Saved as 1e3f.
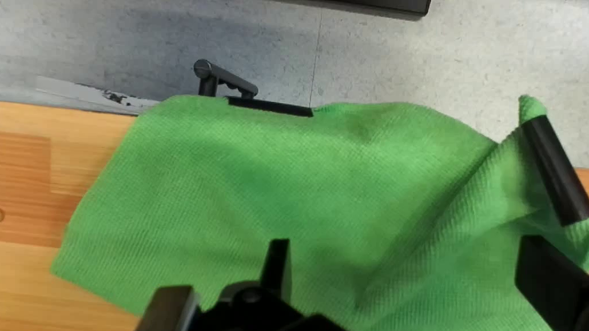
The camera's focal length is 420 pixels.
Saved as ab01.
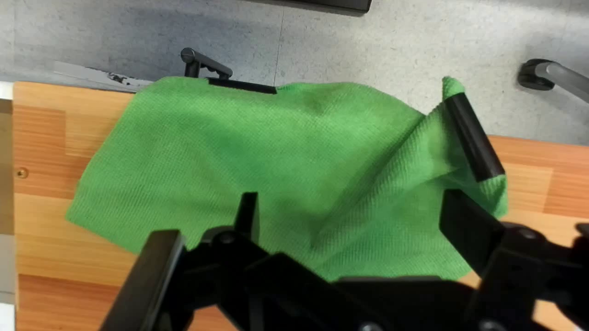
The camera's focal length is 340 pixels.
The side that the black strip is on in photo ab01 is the right.
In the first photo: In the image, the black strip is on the right.
